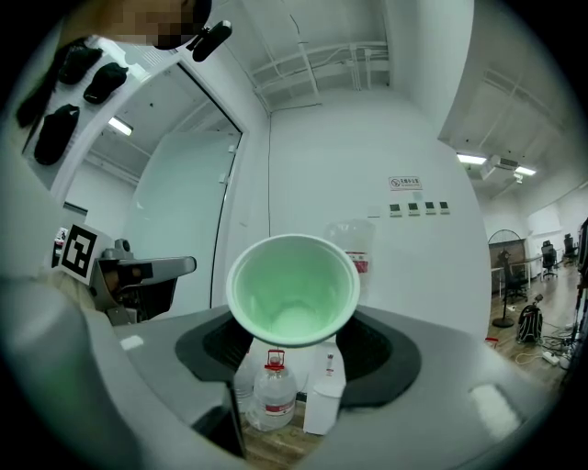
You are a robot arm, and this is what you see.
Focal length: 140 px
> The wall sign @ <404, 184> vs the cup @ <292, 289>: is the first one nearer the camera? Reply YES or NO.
NO
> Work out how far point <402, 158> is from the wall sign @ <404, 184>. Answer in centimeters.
28.5 centimeters
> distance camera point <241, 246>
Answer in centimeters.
111.4 centimeters
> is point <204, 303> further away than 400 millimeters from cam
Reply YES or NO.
YES
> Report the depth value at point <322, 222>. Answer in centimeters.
100.5 centimeters
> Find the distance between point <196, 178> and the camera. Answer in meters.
0.995 meters
